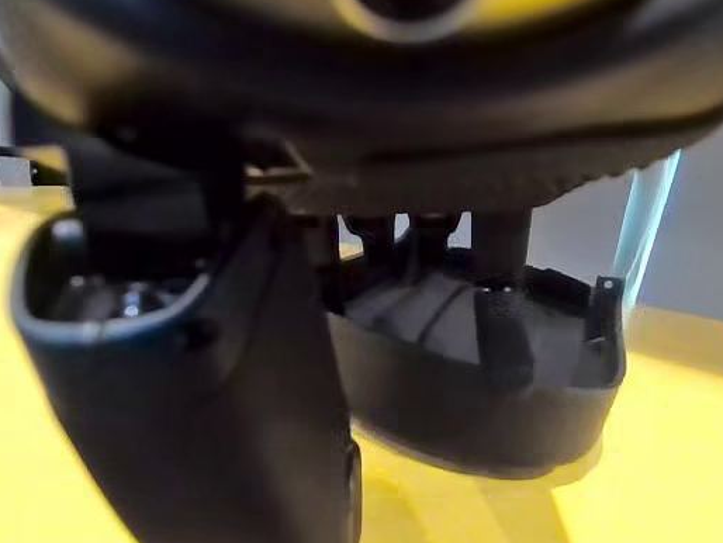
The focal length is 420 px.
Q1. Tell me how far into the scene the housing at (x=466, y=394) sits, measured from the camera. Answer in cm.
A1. I'd say 12 cm.

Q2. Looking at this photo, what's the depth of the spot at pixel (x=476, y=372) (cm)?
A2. Its depth is about 12 cm.

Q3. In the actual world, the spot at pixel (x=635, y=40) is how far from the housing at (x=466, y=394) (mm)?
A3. Roughly 96 mm in a straight line.

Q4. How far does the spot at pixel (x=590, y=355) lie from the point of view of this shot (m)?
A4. Maybe 0.16 m.

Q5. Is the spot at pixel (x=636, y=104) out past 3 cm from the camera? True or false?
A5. true

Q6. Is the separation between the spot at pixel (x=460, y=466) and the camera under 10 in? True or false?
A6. true

